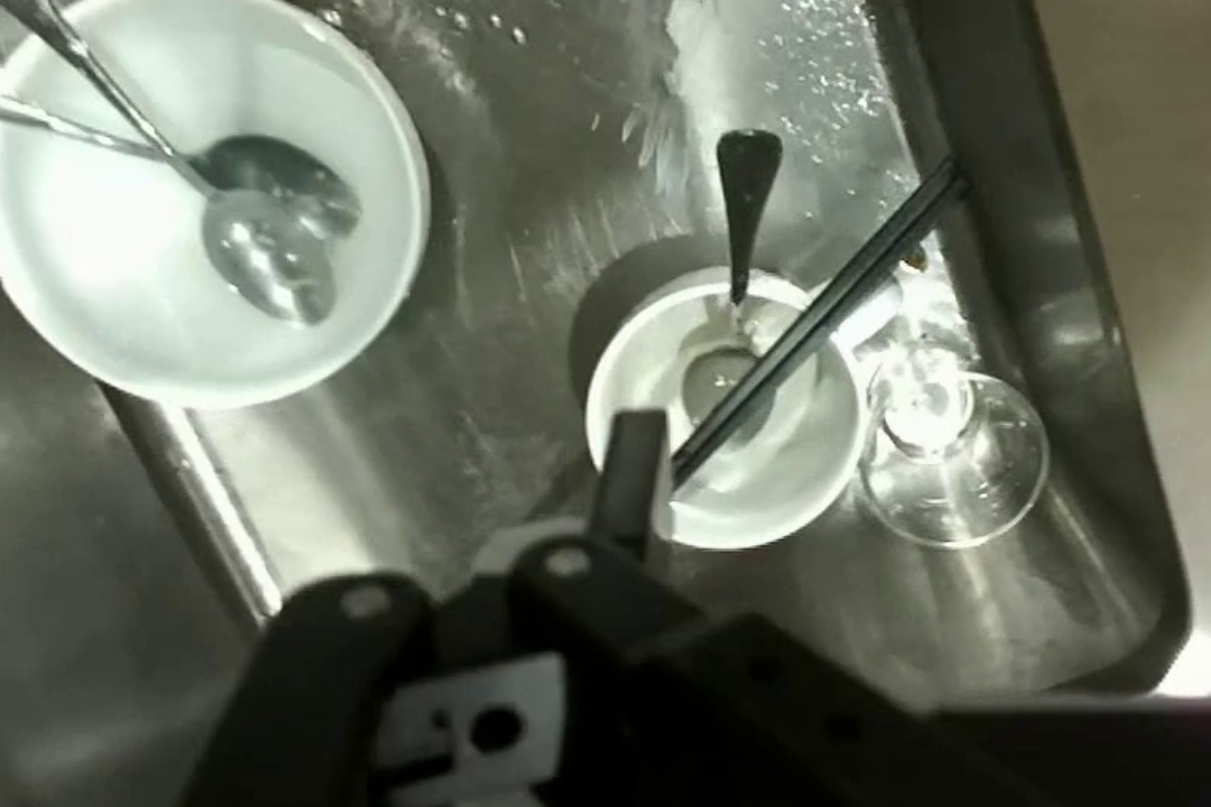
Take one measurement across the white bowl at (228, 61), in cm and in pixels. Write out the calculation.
True size: about 16.3 cm
Edges: (74, 361), (334, 30)
Size in pixels = sqrt((334 - 74)^2 + (361 - 30)^2) = 421 px
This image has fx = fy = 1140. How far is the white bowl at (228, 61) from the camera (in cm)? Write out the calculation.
Depth = focal length * true size / size in pixels = 1140 * 16.3 / 421 = 44.1 cm
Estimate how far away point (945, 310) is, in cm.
51.2
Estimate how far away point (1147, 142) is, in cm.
31.6
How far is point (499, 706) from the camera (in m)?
0.114
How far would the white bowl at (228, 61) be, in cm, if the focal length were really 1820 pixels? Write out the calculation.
Depth = focal length * true size / size in pixels = 1820 * 16.3 / 421 = 70.5 cm
